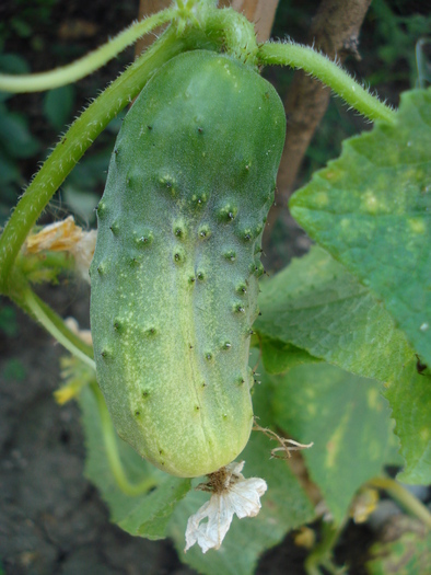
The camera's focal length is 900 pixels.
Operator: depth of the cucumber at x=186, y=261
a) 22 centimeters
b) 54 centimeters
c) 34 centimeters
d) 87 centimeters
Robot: a)
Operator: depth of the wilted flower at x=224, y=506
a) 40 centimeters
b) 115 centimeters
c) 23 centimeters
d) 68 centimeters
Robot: c)
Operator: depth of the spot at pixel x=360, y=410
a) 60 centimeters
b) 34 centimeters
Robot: b)
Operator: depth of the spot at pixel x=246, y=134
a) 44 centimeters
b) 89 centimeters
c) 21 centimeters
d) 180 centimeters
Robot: c)
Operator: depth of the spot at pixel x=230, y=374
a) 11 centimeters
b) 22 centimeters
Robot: b)
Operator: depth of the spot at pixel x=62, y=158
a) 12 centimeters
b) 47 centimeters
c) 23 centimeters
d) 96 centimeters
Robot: c)
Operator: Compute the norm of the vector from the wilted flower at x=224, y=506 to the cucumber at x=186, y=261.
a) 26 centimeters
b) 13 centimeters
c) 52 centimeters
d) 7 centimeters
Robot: d)
